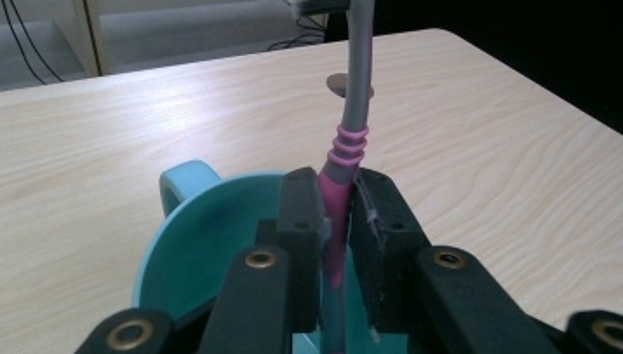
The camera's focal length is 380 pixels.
Which one's nearer, the point at x=154, y=61 or the point at x=294, y=81?
[1] the point at x=294, y=81 [2] the point at x=154, y=61
1
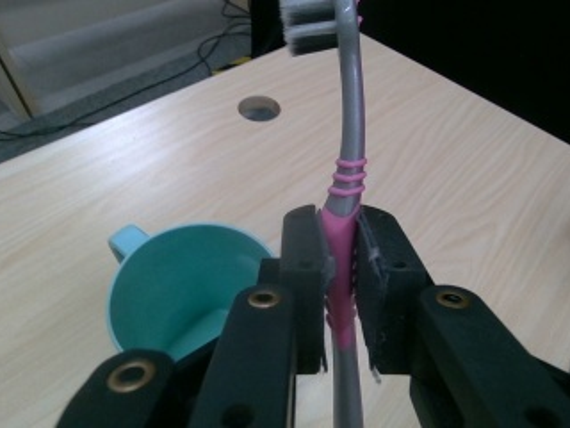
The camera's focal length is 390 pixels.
Which one's nearer, the point at x=542, y=166 or the point at x=34, y=22?
[1] the point at x=542, y=166 [2] the point at x=34, y=22
1
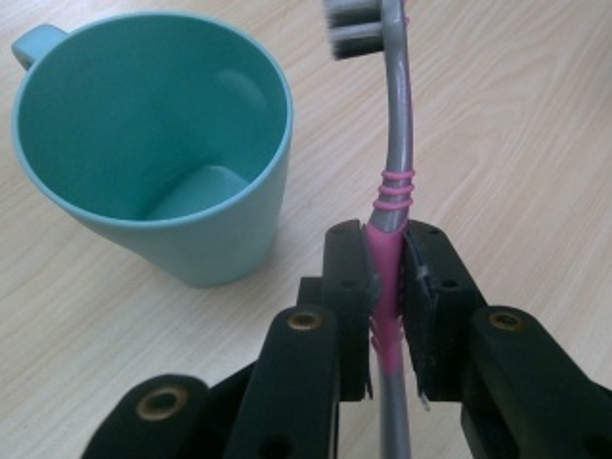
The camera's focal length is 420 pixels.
Which one's nearer, the point at x=199, y=284 or the point at x=526, y=83?
[1] the point at x=526, y=83 [2] the point at x=199, y=284
2
